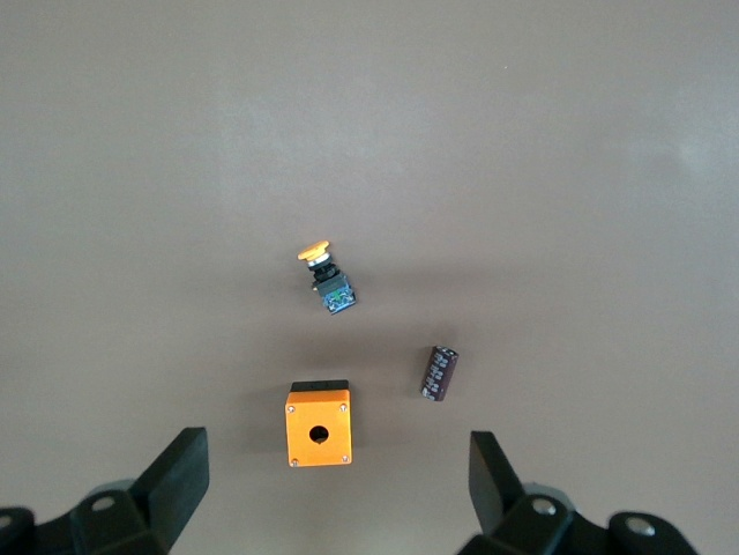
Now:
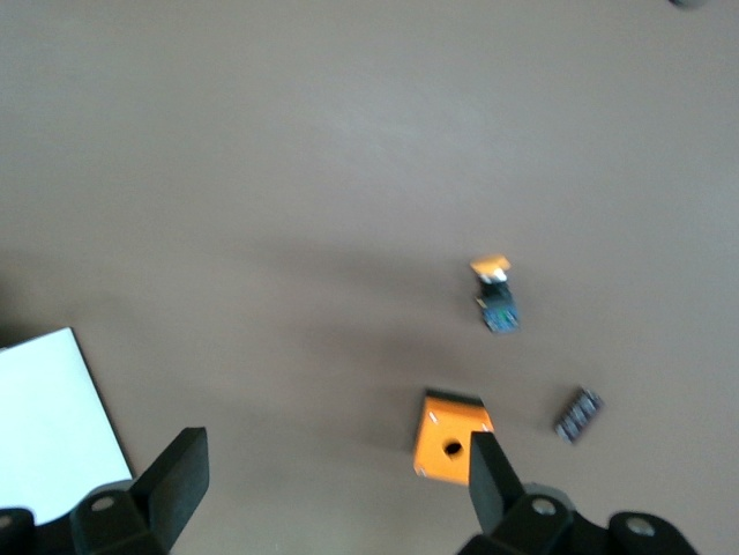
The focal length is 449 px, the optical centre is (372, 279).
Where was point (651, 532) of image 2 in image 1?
on the gripper
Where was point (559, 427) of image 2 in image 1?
[424, 388]
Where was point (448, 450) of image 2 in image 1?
[314, 437]
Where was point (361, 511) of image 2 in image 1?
[261, 519]
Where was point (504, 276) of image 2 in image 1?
[329, 259]
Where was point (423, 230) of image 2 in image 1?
[245, 231]
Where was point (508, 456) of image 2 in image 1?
[386, 429]
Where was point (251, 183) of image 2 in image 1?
[62, 221]
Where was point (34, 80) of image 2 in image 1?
out of view
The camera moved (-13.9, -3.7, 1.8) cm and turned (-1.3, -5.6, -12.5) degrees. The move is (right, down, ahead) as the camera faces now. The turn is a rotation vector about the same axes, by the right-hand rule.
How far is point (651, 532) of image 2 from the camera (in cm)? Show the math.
In image 1: it moves with the camera, so can't triangulate
Estimated depth ≈ 9.3 cm
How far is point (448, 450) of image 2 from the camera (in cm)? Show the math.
In image 1: (314, 437)
Lens distortion: small
Without the rotation = (314, 437) rotated by (1.3, 5.6, 12.5) degrees = (327, 413)
Shift in x = 327 - 448 = -121 px
Pixels from centre = 327 - 372 = -45 px
Depth = (focal length × move right - pixels from centre × move ahead) / shift = (449 × (-13.9) - (-45) × 1.8) / (-121) = (-6241.1 - (-81)) / (-121) = -6160.1 / (-121) = 50.9 cm
